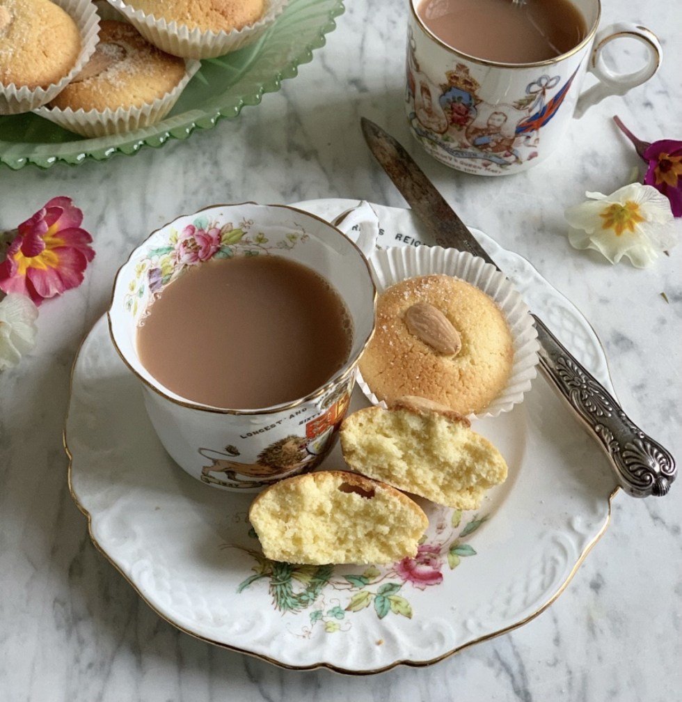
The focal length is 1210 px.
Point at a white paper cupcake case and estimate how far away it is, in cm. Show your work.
Position in the image: (483, 280)
Edge pixels: (392, 246), (536, 374)
Apparent size = √((536 − 392)² + (374 − 246)²) = 193 px
Real size ≈ 6.6 cm
Distance = focal length × real size / apparent size = 1210 × 6.6 / 193 = 41.4 cm
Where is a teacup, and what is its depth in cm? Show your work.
Position in the image: (257, 427)
Edge pixels: (240, 204), (248, 491)
Apparent size = √((248 − 240)² + (491 − 204)²) = 287 px
Real size ≈ 8.7 cm
Distance = focal length × real size / apparent size = 1210 × 8.7 / 287 = 36.7 cm
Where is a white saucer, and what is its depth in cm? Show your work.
Position in the image: (346, 600)
Edge pixels: (90, 528), (607, 508)
Apparent size = √((607 − 90)² + (528 − 508)²) = 517 px
Real size ≈ 15.5 cm
Distance = focal length × real size / apparent size = 1210 × 15.5 / 517 = 36.3 cm
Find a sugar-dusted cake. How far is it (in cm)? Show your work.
Position in the image: (336, 519)
Edge pixels: (249, 515), (427, 525)
Apparent size = √((427 − 249)² + (525 − 515)²) = 178 px
Real size ≈ 5.3 cm
Distance = focal length × real size / apparent size = 1210 × 5.3 / 178 = 36.0 cm
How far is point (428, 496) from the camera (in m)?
0.37
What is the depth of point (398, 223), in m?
0.44
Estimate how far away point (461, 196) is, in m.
0.47
